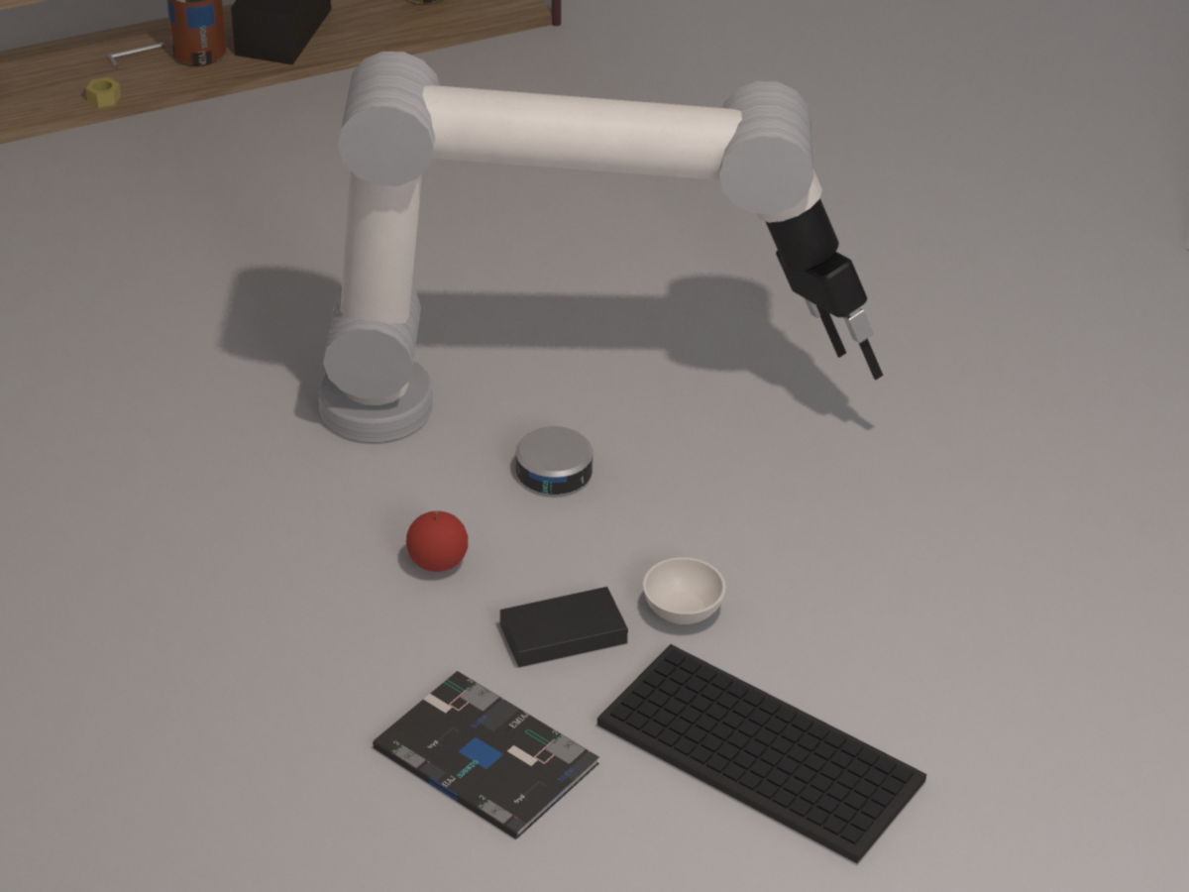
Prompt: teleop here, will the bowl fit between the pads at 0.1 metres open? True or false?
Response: true

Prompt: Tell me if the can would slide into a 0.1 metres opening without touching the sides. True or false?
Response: true

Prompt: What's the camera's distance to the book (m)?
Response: In this image, the depth of the book is roughly 2.5 metres.

